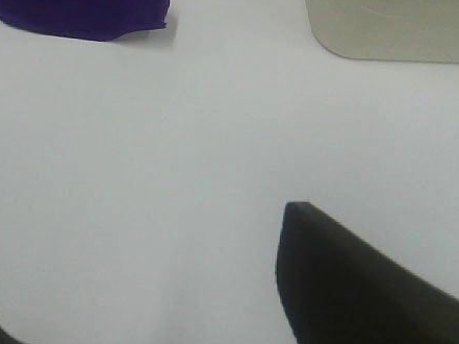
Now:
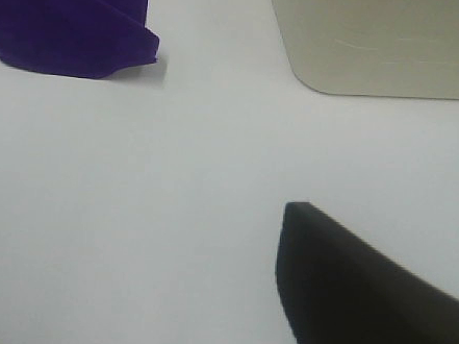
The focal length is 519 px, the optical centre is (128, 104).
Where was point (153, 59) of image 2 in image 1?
[162, 24]
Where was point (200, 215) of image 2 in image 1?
[206, 194]
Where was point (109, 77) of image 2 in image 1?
[116, 40]
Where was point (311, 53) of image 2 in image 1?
[334, 18]
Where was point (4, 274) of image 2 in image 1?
[8, 255]
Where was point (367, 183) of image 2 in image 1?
[382, 161]
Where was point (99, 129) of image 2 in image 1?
[104, 100]
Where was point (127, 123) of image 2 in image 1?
[133, 93]
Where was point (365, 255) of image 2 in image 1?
on the gripper
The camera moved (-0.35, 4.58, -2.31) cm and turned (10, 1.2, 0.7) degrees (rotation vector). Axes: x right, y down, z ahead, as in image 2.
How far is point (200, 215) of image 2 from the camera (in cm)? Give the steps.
Match in image 1: (206, 194)
Lens distortion: small
With the camera's turn undone = (206, 194) rotated by (-10, -1.2, -0.7) degrees = (200, 290)
Shift in y = 290 - 215 = 75 px
Pixels from centre = 290 - 104 = 186 px
Depth = (focal length * move down - pixels from centre * move ahead) / shift = (519 * 4.58 - 186 * (-2.31)) / 75 = (2377.02 - (-429.66)) / 75 = 2806.68 / 75 = 37.4 cm
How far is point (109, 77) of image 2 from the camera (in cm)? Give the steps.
Match in image 1: (116, 40)
Lens distortion: small
With the camera's turn undone = (116, 40) rotated by (-10, -1.2, -0.7) degrees = (105, 131)
Shift in y = 131 - 77 = 54 px
Pixels from centre = 131 - 104 = 27 px
Depth = (focal length * move down - pixels from centre * move ahead) / shift = (519 * 4.58 - 27 * (-2.31)) / 54 = (2377.02 - (-62.37)) / 54 = 2439.39 / 54 = 45.2 cm
